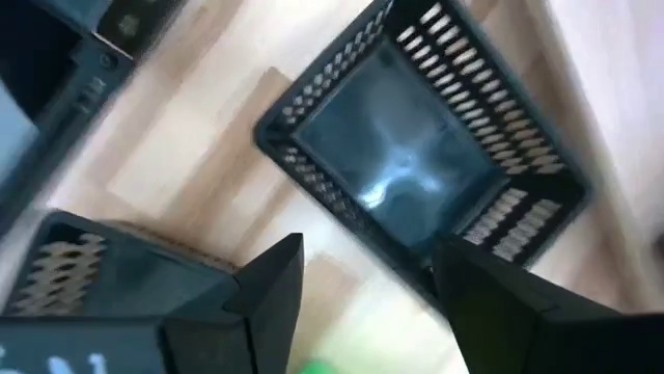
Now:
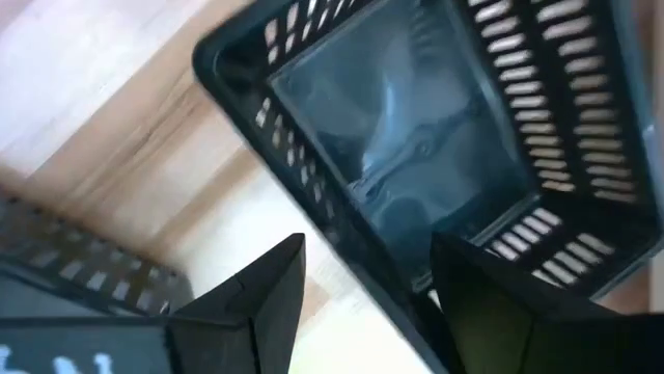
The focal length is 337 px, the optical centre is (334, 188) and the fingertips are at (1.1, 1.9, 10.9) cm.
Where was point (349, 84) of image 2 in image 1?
[347, 127]
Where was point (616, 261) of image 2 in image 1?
[566, 212]
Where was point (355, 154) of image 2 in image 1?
[361, 172]
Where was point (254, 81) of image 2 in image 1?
[283, 138]
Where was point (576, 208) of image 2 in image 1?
[533, 182]
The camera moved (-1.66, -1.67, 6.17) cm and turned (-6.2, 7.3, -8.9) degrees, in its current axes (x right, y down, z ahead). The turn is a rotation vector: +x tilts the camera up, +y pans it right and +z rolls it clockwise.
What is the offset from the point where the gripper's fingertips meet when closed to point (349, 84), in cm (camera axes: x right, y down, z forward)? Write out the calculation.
Match in image 1: (347, 127)
Lens distortion: small
Corrected for the turn = (347, 127) rotated by (6.2, -7.3, 8.9) degrees = (316, 88)
Shift in x = 316 - 349 = -33 px
Pixels from centre = 316 - 334 = -18 px
Depth = (focal length * move right - pixels from centre * move ahead) / shift = (337 * (-1.66) - (-18) * 6.17) / (-33) = (-559.42 - (-111.06)) / (-33) = -448.36 / (-33) = 13.6 cm
Right of the camera = (x - centre x) * depth / focal length = (349 - 334) * 13.6 / 337 = 0.6 cm
Down from the camera = (y - centre y) * depth / focal length = (84 - 188) * 13.6 / 337 = -4.2 cm
From the fingertips = (right, down, depth) - fingertips = (0.6, -4.2, 13.6) - (1.1, 1.9, 10.9) = (-0.5, -6.1, 2.7) cm
Is that point where the fingertips would close? no
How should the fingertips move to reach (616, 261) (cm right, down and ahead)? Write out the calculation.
Match in image 1: (566, 212)
Lens distortion: small
Corrected for the turn = (566, 212) rotated by (6.2, -7.3, 8.9) degrees = (503, 205)
Shift in x = 503 - 616 = -113 px
Pixels from centre = 503 - 334 = 169 px
Depth = (focal length * move right - pixels from centre * move ahead) / shift = (337 * (-1.66) - 169 * 6.17) / (-113) = (-559.42 - 1042.73) / (-113) = -1602.15 / (-113) = 14.2 cm
Right of the camera ~ 12.1 cm
Down from the camera ~ 3.1 cm
From the fingertips = (right, down, depth) - fingertips = (12.1, 3.1, 14.2) - (1.1, 1.9, 10.9) = (11.0, 1.2, 3.3) cm
Is that point where the fingertips would close? no
